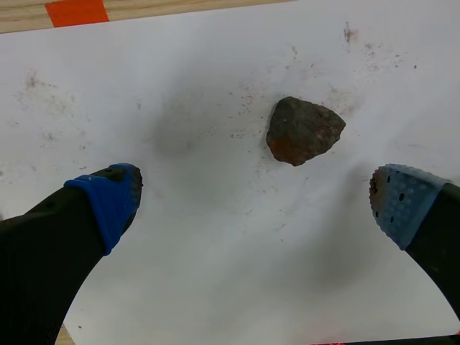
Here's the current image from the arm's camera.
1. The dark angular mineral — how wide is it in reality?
1.0 inches.
